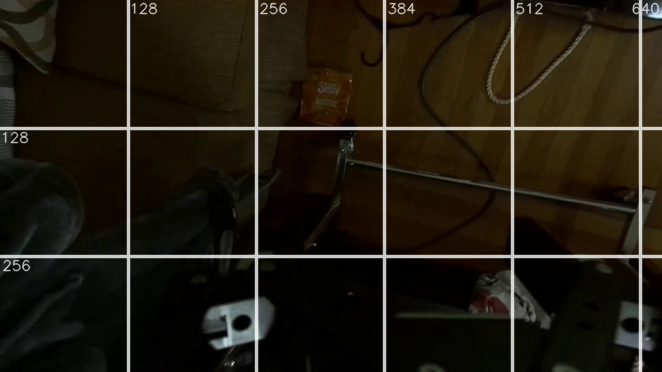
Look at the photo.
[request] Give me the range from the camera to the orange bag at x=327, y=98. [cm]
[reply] 101.3 centimeters
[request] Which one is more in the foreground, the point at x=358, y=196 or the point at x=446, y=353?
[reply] the point at x=446, y=353
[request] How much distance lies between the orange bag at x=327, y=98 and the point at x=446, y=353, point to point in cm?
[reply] 97.3 centimeters
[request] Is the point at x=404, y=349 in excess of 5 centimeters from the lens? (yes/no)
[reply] yes
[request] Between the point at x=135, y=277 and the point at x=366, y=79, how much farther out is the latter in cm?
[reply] 61.9 centimeters
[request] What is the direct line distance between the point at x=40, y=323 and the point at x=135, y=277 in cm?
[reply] 9.9 centimeters
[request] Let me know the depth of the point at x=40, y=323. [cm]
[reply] 27.6 centimeters
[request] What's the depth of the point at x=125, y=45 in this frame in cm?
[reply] 62.8 centimeters
